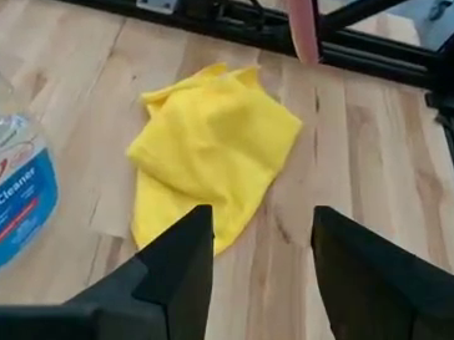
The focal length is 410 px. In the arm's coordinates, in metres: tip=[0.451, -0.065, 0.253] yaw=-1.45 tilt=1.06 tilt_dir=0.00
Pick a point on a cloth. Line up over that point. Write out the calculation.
Cloth: pixel (211, 157)
Spot straight below the gripper: below the image
Offset right in the image ≈ 0.015 m
Offset up in the image ≈ 0.196 m
Image right, in the arm's axes = (cos(yaw), sin(yaw)) = (cos(-1.45), sin(-1.45)) = (0.121, -0.993)
Image up, in the arm's axes = (-sin(yaw), cos(yaw)) = (0.993, 0.121)
Move = offset right * image right + offset up * image up = 0.015 * (0.121, -0.993) + 0.196 * (0.993, 0.121) = (0.196, 0.009) m
Target = tip + move = (0.451, -0.065) + (0.196, 0.009) = (0.647, -0.056) m
Length of the move = sqrt(0.196^2 + 0.009^2) = 0.196 m
Lined up already (within 0.02 m)? 0.196 >= 0.02, so no
